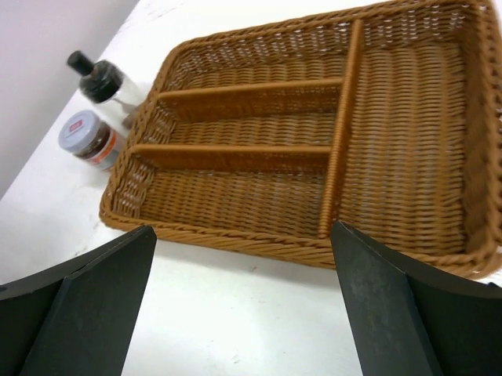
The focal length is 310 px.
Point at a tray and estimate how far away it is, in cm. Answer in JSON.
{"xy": [406, 70], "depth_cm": 34.8}
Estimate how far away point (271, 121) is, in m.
0.392
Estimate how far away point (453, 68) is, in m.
0.326
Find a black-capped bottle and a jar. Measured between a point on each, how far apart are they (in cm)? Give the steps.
Black-capped bottle: at (115, 95), depth ≈ 42.4 cm
Jar: at (86, 136), depth ≈ 39.1 cm
Gap in the image plane ≈ 6.6 cm
Depth gap = 42.4 − 39.1 = 3.3 cm
Total distance = √(gap in the image plane² + depth gap²) = √(6.6² + 3.3²) = 7.4 cm
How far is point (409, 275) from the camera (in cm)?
8.2
